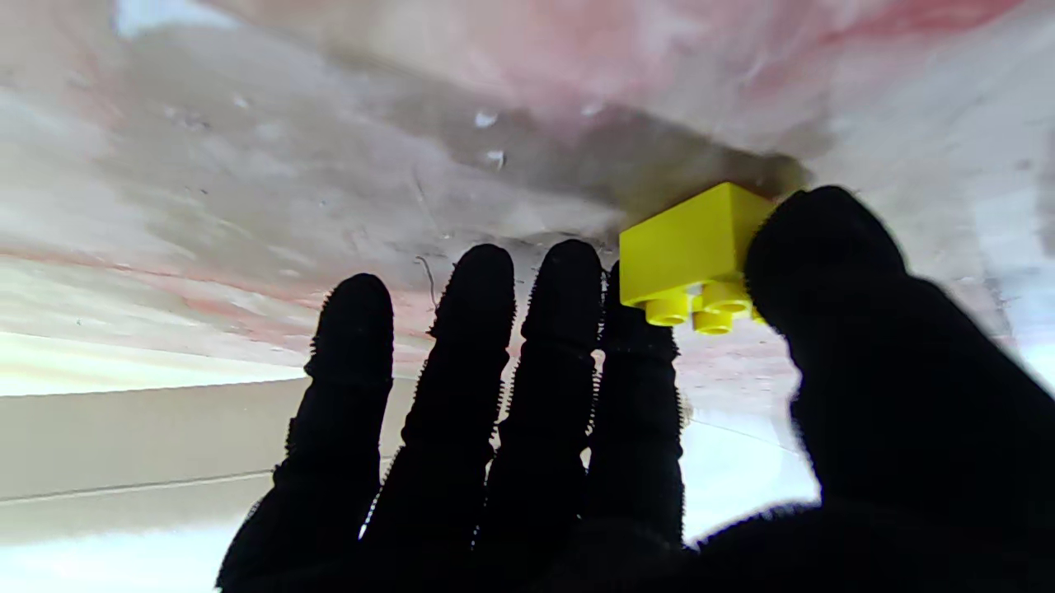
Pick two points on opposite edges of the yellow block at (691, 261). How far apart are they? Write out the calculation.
Real span ≈ 2.8 cm
Endpoints: (684, 321), (700, 194)
Span in the image = √((700 - 684)² + (321 - 194)²) = 128 px
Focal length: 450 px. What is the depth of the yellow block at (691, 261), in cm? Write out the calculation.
Depth = focal length · real span / span in the image = 450 · 2.8 / 128 = 9.8 cm
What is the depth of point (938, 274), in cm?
13.9
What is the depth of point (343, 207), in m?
0.11
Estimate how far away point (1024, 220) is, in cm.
10.6
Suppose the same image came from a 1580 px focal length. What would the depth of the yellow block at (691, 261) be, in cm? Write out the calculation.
Depth = focal length · real span / span in the image = 1580 · 2.8 / 128 = 34.6 cm
